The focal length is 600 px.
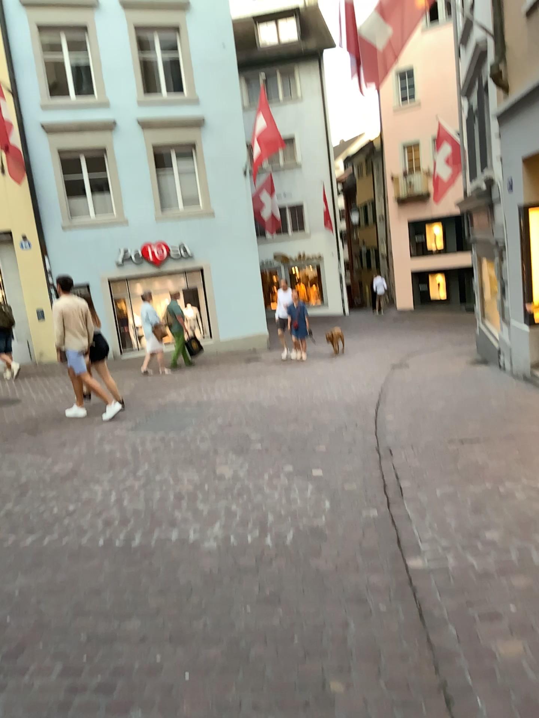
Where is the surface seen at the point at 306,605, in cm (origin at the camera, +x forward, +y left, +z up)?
(267, -17, -114)

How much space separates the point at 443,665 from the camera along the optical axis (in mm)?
2203

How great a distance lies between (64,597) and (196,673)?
37.4 inches

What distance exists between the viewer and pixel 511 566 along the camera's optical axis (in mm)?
2871

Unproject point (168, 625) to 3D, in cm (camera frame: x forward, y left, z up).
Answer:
(257, 43, -118)

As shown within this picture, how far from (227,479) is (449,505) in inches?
64.7

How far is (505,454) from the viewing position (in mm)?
4605

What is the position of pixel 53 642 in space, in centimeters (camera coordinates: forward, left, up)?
(249, 89, -121)

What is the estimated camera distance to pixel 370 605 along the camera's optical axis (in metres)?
2.65

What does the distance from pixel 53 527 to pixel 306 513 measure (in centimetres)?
158

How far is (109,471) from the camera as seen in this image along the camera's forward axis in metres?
4.84

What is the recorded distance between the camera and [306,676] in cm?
218

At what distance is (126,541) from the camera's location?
3461 mm

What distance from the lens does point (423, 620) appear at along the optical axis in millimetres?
2502

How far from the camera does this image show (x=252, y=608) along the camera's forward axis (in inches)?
105
